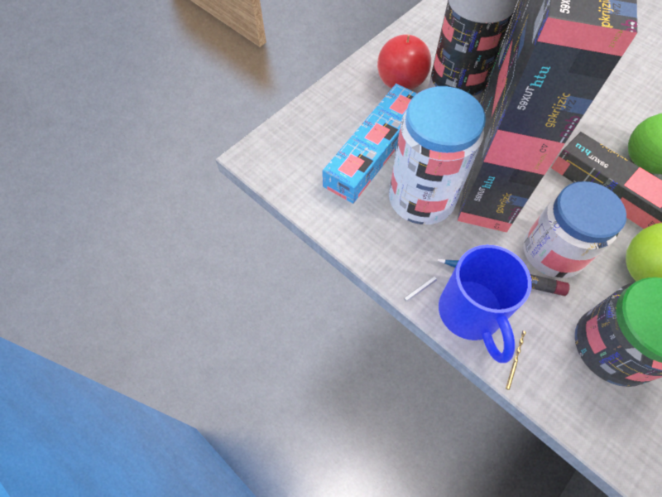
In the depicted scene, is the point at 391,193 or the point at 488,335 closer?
the point at 488,335

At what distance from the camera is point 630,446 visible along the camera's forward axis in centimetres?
45.2

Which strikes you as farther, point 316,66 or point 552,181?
point 316,66

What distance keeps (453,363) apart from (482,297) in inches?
3.14

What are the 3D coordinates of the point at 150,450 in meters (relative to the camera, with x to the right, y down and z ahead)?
(-0.271, 0.302, 0.699)

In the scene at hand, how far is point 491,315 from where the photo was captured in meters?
0.43

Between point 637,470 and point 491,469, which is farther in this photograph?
point 491,469

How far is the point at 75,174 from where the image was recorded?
5.623 feet

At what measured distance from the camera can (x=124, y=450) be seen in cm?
59.3

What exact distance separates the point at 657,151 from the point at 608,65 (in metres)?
0.28

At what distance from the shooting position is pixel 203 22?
2.10m

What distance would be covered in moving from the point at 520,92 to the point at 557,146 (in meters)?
0.07

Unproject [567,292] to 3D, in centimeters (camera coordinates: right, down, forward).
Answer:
(26.0, 4.9, 51.3)

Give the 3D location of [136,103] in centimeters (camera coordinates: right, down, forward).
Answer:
(-78.5, -58.1, 187.5)

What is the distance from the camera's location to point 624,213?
461 millimetres

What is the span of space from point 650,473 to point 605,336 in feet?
0.45

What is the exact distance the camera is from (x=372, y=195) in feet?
1.94

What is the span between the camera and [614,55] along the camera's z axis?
33.7cm

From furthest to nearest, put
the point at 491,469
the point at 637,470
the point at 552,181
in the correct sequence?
1. the point at 491,469
2. the point at 552,181
3. the point at 637,470

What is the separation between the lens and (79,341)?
1419mm

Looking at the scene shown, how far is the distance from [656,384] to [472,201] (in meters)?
0.26

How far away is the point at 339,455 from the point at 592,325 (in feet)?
3.17

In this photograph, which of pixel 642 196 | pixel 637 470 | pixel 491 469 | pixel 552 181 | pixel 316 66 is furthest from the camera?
pixel 316 66
